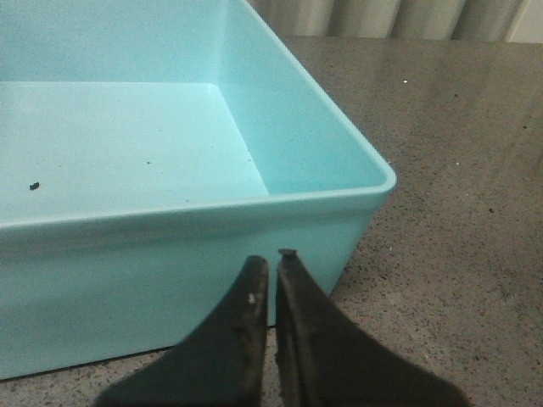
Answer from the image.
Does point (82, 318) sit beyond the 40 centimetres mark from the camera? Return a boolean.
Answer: False
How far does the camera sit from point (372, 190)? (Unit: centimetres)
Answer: Point (372, 190) sits about 17.5 centimetres away.
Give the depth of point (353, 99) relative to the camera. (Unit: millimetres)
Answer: Roughly 488 millimetres.
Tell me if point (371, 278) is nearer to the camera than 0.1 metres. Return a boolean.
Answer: False
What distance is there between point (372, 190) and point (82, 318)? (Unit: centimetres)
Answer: That's roughly 13.0 centimetres.
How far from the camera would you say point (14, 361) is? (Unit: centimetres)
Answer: Estimated at 18.0 centimetres.
